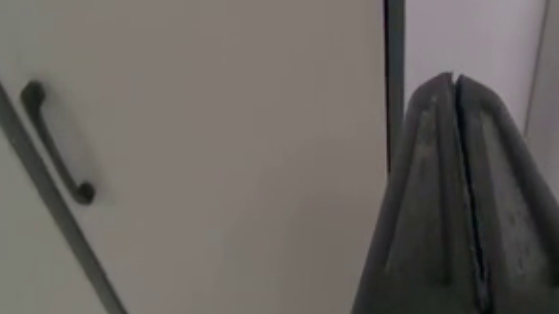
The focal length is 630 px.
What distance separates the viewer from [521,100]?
0.795m

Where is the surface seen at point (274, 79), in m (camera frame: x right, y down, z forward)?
(-0.002, -0.055, 0.443)

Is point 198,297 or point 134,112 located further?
point 198,297

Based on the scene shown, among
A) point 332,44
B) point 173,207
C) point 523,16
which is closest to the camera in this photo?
point 332,44

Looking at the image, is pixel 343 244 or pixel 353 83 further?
pixel 343 244

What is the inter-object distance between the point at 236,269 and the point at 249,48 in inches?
9.71

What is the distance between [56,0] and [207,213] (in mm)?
212

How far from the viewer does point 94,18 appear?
0.420 m

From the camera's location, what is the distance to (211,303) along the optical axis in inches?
25.22

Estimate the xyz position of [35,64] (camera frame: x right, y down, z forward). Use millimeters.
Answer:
(-159, -63, 450)

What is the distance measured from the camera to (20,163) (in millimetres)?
519

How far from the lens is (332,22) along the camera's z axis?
0.405 m

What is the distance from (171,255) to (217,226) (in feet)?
0.196

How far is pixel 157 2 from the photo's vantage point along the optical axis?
1.337 feet

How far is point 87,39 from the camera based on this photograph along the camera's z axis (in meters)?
0.432

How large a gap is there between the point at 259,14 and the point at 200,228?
0.224 meters

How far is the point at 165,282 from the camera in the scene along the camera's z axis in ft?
2.030

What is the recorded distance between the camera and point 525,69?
76.2 centimetres

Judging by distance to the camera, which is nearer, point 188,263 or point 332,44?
point 332,44

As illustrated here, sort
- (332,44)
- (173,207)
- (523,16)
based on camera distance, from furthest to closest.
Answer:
(523,16) → (173,207) → (332,44)

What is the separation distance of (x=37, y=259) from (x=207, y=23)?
30.6 centimetres

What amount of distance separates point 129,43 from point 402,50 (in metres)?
0.182

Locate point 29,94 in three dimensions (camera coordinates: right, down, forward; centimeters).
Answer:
(-16.5, -4.3, 45.9)
